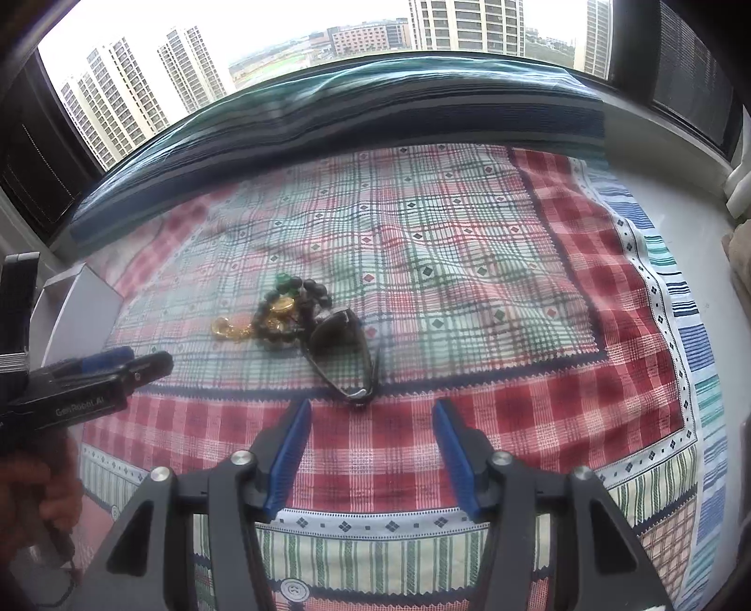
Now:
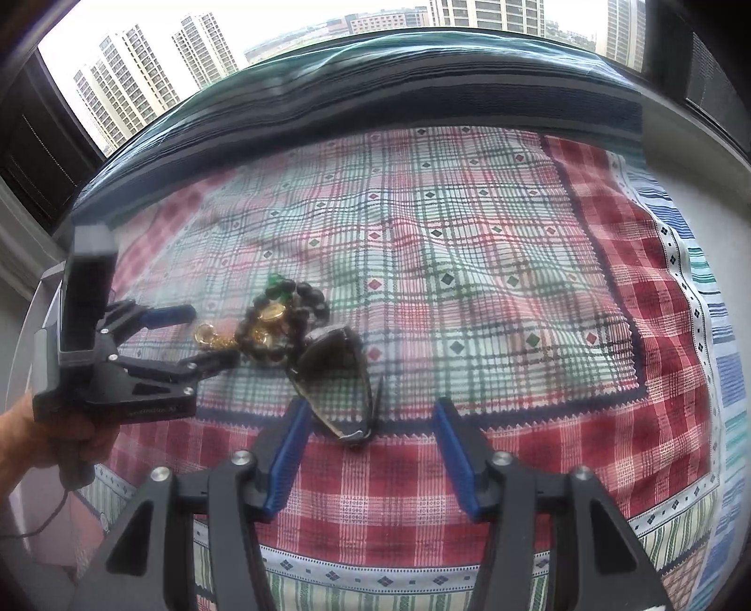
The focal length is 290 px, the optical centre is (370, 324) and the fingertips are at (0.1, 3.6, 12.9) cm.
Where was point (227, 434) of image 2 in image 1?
[245, 410]
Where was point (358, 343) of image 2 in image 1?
[358, 323]
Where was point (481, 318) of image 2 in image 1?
[456, 300]
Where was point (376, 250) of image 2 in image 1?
[368, 251]
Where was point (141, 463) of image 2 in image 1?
[158, 449]
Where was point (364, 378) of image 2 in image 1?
[365, 350]
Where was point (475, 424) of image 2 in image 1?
[457, 383]
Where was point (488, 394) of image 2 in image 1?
[465, 358]
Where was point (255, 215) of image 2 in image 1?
[260, 225]
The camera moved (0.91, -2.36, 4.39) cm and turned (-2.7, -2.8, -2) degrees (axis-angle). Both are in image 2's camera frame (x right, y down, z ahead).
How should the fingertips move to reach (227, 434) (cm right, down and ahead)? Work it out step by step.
Match in image 1: (245, 410)
Lens distortion: too large to triangulate
Depth by eye ≈ 18.5 cm
Right of the camera ≈ -10.6 cm
Down from the camera ≈ 8.1 cm
Offset = (right, down, depth) - fingertips = (-10.6, 8.1, 18.5) - (0.1, 3.6, 12.9) = (-10.7, 4.5, 5.6) cm
Would closing now pinch that exact spot? no
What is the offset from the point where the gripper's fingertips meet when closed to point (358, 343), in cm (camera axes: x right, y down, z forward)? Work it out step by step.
Match in image 1: (358, 323)
Lens distortion: small
Corrected for the turn = (358, 323) rotated by (2.7, 2.8, 2) degrees = (372, 309)
Parallax in y = 309 - 343 = -34 px
Pixels from centre = 309 - 324 = -15 px
Depth = (focal length × move down - pixels from centre × move ahead) / parallax = (290 × (-2.36) - (-15) × 4.39) / (-34) = (-684.4 - (-65.85)) / (-34) = -618.55 / (-34) = 18.2 cm
Right of the camera = (x - centre x) × depth / focal length = (358 - 370) × 18.2 / 290 = -0.8 cm
Down from the camera = (y - centre y) × depth / focal length = (343 - 324) × 18.2 / 290 = 1.2 cm
Offset = (right, down, depth) - fingertips = (-0.8, 1.2, 18.2) - (0.1, 3.6, 12.9) = (-0.9, -2.4, 5.3) cm
Would closing now pinch that exact spot? no
